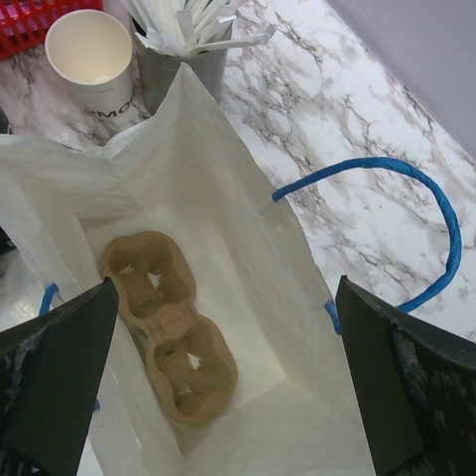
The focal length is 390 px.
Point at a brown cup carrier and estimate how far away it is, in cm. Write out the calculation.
Pixel: (171, 338)
Edge pixels: (131, 235), (213, 418)
Span in pixels = √((213 - 131)² + (418 - 235)²) = 201 px
Real span ≈ 22.1 cm
Distance = focal length × real span / span in pixels = 390 × 22.1 / 201 = 42.9 cm
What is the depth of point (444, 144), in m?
0.58
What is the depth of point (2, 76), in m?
0.50
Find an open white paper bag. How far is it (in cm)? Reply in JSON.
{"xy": [249, 249], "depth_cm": 33.5}
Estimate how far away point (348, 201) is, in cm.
54.2
